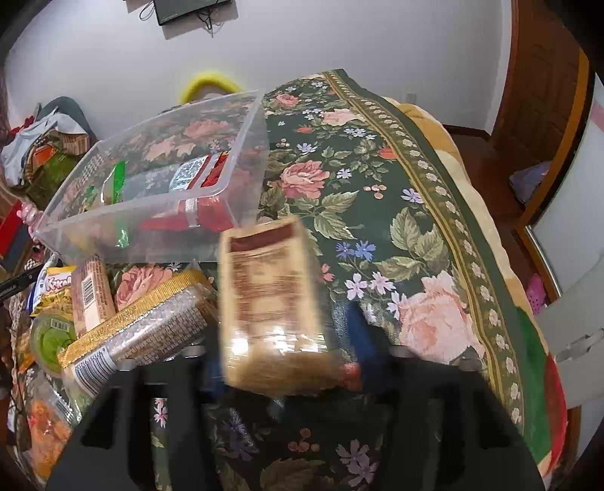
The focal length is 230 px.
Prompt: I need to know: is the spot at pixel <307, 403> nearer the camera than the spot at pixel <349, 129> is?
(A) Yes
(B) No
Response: (A) Yes

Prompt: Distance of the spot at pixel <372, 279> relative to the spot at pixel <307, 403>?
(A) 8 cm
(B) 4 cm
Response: (A) 8 cm

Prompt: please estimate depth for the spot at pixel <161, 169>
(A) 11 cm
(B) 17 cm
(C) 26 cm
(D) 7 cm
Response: (C) 26 cm

